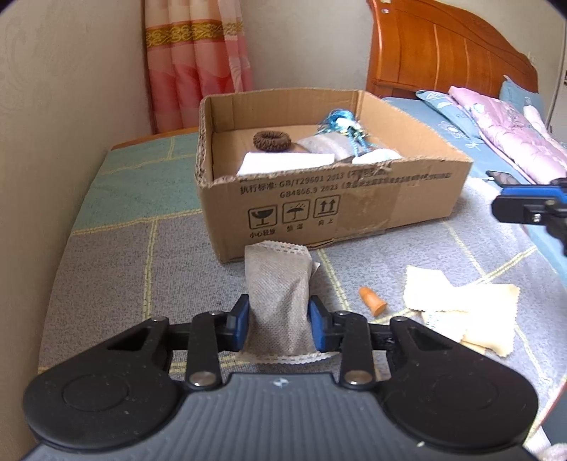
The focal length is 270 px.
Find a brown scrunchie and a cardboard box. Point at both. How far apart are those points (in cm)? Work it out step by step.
Brown scrunchie: at (268, 141), depth ~ 30.0 cm
Cardboard box: at (335, 202), depth ~ 18.9 cm
Gap in the image plane ~ 10.4 cm
Depth gap = 30.0 - 18.9 = 11.1 cm
Distance = sqrt(gap in the image plane**2 + depth gap**2) = sqrt(10.4**2 + 11.1**2) = 15.2 cm
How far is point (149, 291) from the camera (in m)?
0.19
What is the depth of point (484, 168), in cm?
59.9
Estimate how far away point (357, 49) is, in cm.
100.2
